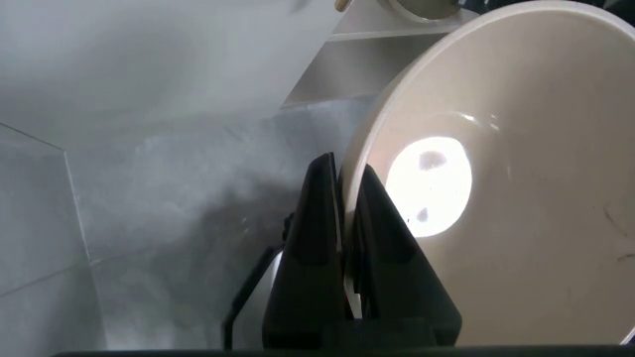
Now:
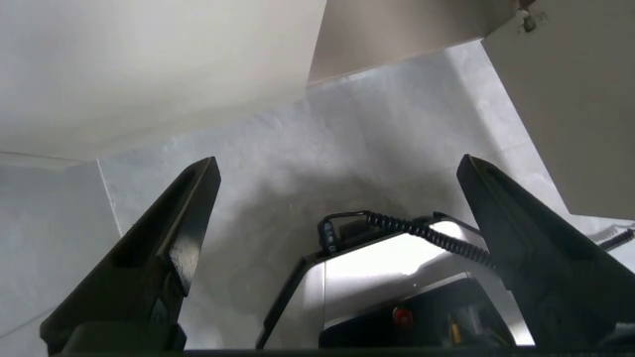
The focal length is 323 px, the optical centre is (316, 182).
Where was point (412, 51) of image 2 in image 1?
[362, 91]
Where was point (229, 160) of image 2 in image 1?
[199, 165]
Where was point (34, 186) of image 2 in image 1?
[18, 168]
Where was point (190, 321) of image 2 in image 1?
[144, 318]
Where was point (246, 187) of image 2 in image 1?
[212, 191]
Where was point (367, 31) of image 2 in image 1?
[329, 71]
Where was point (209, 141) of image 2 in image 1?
[182, 147]
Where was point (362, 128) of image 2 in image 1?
[316, 149]
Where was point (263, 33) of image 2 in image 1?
[274, 63]
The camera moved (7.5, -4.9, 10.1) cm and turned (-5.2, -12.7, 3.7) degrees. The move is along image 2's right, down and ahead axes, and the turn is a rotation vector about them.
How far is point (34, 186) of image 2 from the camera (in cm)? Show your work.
In image 1: (18, 168)
Lens distortion: small
Corrected for the turn = (18, 168) rotated by (5.2, 12.7, -3.7) degrees = (127, 157)
Disparity in x = 127 - 34 = 93 px
Pixels from centre = 127 - 316 = -189 px
Depth = (focal length * move right - pixels from centre * move ahead) / disparity = (323 * 7.5 - (-189) * 10.1) / 93 = (2422.5 - (-1908.9)) / 93 = 4331.4 / 93 = 46.6 cm
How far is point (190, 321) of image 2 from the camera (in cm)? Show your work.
In image 1: (144, 318)
Lens distortion: small
Corrected for the turn = (144, 318) rotated by (5.2, 12.7, -3.7) degrees = (238, 283)
Disparity in x = 238 - 190 = 48 px
Pixels from centre = 238 - 316 = -78 px
Depth = (focal length * move right - pixels from centre * move ahead) / disparity = (323 * 7.5 - (-78) * 10.1) / 48 = (2422.5 - (-787.8)) / 48 = 3210.3 / 48 = 66.9 cm
